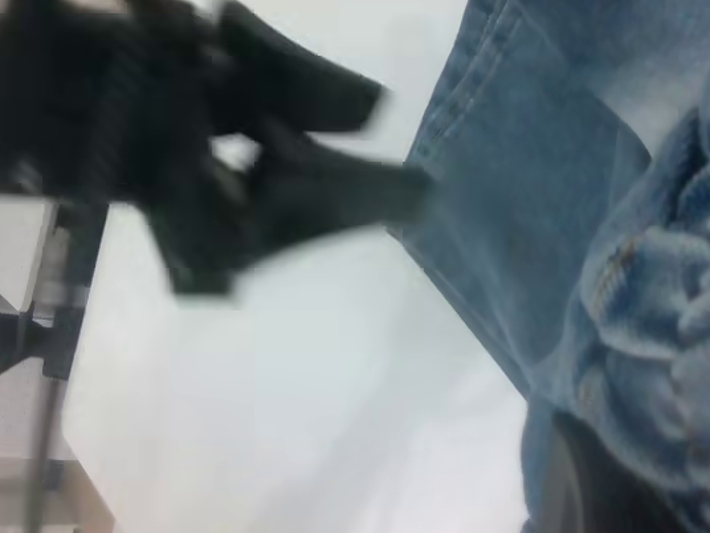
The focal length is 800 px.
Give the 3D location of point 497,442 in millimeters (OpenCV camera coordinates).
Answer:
(68, 84, 389)

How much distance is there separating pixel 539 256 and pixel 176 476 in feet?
1.34

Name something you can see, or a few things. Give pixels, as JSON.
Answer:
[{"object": "gathered waistband", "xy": [690, 313]}]

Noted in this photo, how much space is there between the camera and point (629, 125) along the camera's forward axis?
0.35 metres

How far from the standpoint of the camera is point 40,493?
3180mm

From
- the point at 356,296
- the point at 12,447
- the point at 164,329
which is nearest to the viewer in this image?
the point at 356,296

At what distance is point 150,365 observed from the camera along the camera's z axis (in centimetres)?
74.7

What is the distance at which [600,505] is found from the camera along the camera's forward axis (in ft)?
0.31

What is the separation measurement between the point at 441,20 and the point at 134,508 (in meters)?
0.50

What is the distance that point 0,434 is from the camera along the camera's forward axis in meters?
3.10

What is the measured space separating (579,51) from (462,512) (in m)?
0.23

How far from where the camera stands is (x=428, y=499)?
42.0 centimetres

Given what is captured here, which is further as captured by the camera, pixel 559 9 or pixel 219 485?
pixel 219 485

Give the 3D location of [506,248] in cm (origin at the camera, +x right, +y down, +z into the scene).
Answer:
(7.4, -0.9, 39.7)

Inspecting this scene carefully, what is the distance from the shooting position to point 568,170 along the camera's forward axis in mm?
376

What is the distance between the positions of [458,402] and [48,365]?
81.70 inches

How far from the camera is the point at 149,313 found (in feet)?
2.53

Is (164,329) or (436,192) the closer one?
(436,192)
